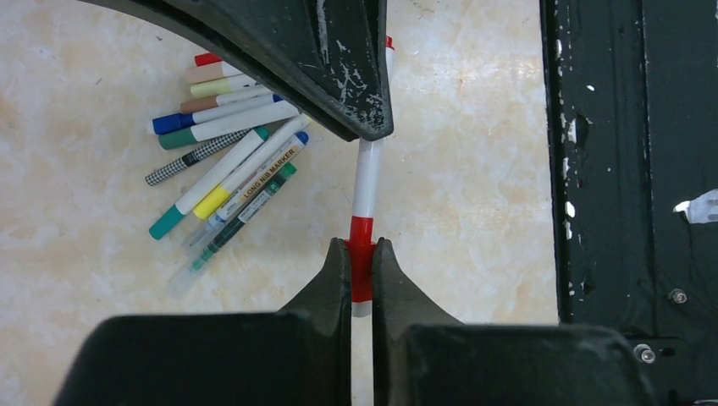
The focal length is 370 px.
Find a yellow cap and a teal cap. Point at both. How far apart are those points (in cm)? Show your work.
Yellow cap: at (218, 196), depth ≈ 28.3 cm
Teal cap: at (170, 219), depth ≈ 28.3 cm
Difference in the image plane ≈ 4.1 cm
Depth difference = 28.3 - 28.3 = 0.0 cm
Distance = √(difference in the image plane² + depth difference²) = √(4.1² + 0.0²) = 4.1 cm
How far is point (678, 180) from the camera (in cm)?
27.1
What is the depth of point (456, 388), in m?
0.030
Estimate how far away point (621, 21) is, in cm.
27.6
